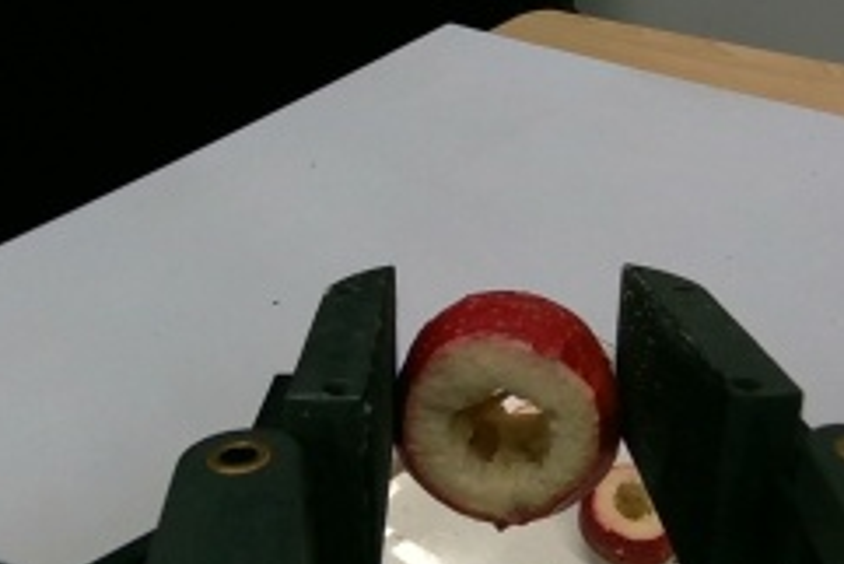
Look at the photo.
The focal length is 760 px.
In the real world, how wide is the red cored fruit at column 509, row 429 in millimetres?
~23 mm
If I'm looking through this camera, how far away is the red cored fruit at column 509, row 429 in millimetres?
~86 mm
